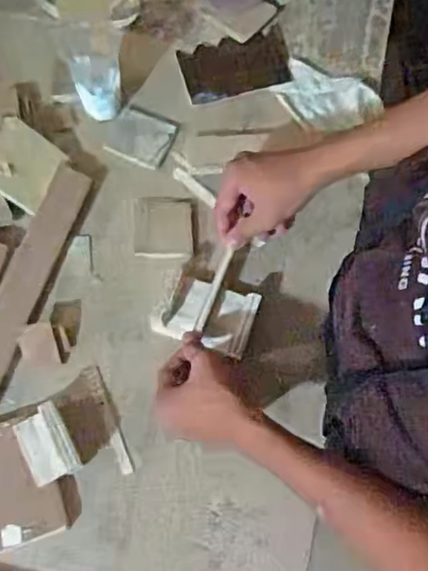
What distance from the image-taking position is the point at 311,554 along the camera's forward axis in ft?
1.838

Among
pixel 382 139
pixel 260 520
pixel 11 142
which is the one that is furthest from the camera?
pixel 11 142

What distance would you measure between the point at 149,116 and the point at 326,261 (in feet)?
0.927

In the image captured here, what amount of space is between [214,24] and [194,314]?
407 mm

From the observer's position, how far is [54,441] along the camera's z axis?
53.9cm

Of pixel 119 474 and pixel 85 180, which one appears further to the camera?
pixel 85 180

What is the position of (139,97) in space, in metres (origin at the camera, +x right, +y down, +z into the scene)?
(-0.097, -0.241, 0.738)

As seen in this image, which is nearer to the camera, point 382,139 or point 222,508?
point 382,139

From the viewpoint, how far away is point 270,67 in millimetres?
752

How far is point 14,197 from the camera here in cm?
66.0

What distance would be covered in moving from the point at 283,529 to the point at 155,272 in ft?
1.005

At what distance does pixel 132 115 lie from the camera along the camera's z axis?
0.711 meters

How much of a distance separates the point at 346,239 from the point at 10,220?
1.299ft

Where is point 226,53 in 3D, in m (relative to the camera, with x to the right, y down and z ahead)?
(0.015, -0.298, 0.746)

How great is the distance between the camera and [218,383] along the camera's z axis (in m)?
0.494

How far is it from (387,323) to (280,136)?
0.379 m

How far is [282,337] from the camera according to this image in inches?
24.59

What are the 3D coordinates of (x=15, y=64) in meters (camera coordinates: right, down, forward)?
(-0.264, -0.292, 0.753)

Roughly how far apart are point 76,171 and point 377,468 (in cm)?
45.9

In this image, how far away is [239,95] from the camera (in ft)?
2.379

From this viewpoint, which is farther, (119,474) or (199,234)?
(199,234)

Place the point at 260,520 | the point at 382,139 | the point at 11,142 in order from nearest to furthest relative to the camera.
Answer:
the point at 382,139 → the point at 260,520 → the point at 11,142

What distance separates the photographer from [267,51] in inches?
29.72
